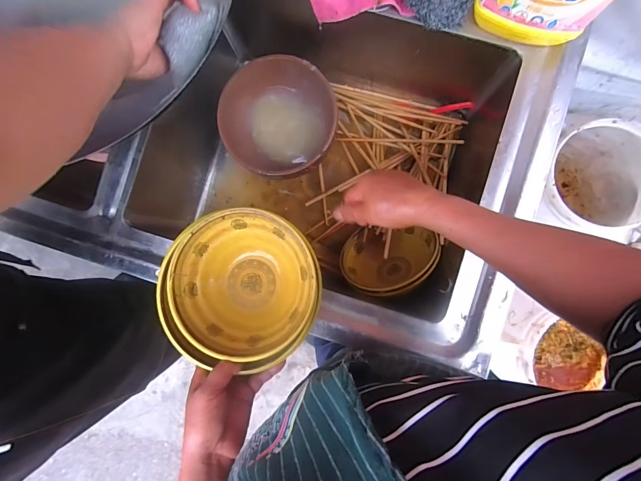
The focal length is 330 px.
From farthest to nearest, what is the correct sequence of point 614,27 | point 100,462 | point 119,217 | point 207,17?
point 100,462 > point 614,27 > point 119,217 > point 207,17

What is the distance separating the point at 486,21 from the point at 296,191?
16.87 inches

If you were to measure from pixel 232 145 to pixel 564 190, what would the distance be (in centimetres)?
105.8

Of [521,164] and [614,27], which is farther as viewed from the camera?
[614,27]

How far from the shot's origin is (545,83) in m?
0.46

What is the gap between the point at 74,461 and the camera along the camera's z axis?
125.9 cm

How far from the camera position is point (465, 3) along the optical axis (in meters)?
0.44

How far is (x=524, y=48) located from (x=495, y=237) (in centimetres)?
33.4

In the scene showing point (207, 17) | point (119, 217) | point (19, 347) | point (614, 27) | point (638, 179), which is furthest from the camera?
point (638, 179)

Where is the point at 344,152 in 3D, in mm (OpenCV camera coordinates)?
(52, -189, 707)

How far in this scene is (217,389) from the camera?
1.136ft

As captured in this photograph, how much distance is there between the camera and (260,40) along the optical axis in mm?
693

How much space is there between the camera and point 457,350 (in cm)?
44.8

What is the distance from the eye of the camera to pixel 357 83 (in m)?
0.69

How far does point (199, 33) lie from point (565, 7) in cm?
41.8

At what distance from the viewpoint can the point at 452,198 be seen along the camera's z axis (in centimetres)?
33.1

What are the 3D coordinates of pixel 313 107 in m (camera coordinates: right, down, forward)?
(-0.013, -0.266, 0.653)

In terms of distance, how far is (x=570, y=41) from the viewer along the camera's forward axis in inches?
17.32

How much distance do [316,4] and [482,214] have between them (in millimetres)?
405

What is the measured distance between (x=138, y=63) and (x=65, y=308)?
393 millimetres

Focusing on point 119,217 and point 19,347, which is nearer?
point 19,347

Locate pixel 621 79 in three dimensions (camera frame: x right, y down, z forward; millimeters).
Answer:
(603, -322, 658)

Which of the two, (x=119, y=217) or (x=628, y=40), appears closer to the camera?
(x=119, y=217)
